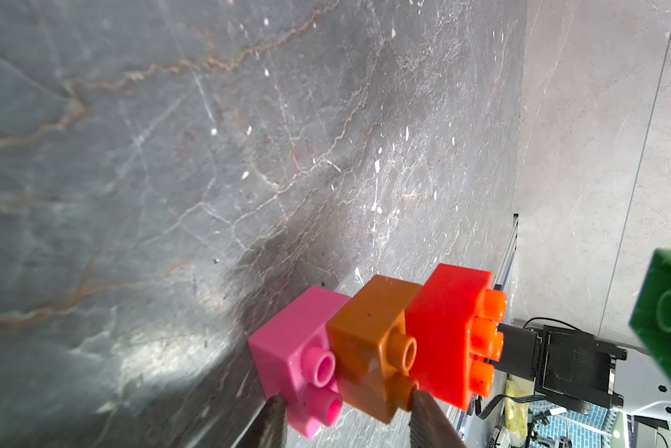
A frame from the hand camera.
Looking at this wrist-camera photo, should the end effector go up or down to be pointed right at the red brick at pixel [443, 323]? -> up
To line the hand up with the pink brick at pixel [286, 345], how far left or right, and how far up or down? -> left by 17 mm and up by 29 mm
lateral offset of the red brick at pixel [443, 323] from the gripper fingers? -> right by 26 mm
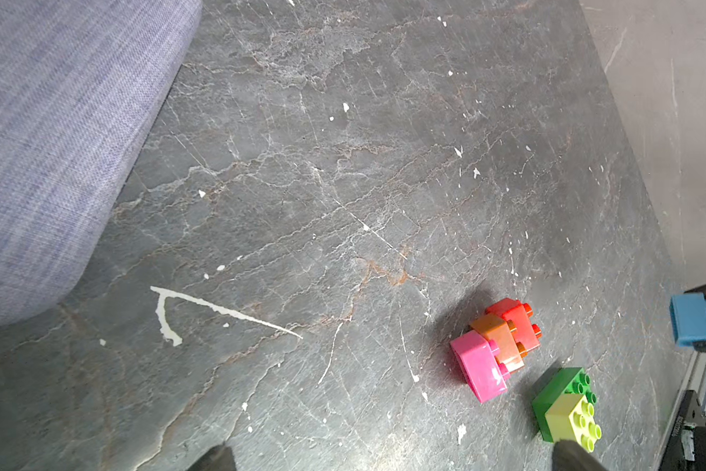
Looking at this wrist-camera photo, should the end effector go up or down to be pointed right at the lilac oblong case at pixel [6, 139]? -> up
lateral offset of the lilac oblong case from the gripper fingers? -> left by 112 mm
